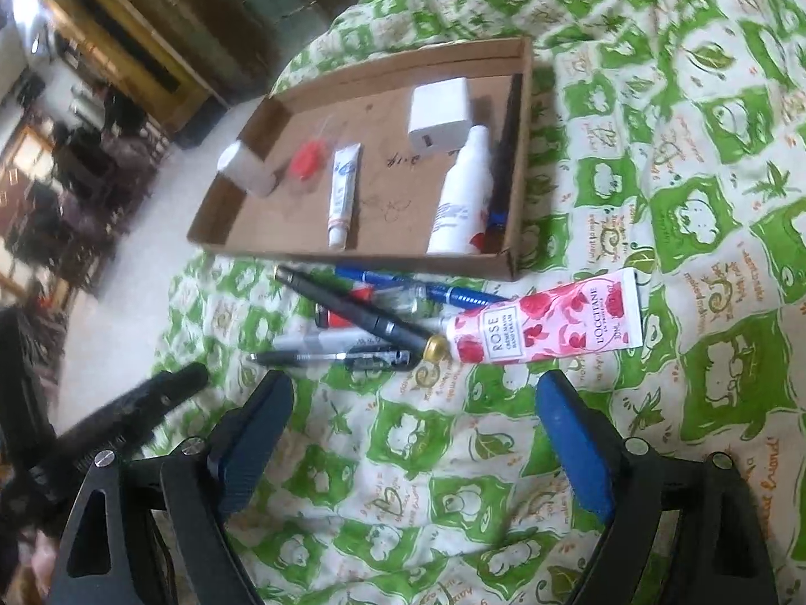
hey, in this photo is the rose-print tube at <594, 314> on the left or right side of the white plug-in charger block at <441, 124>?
right
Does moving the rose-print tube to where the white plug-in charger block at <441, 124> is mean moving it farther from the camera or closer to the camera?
farther
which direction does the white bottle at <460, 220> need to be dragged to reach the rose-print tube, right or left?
right
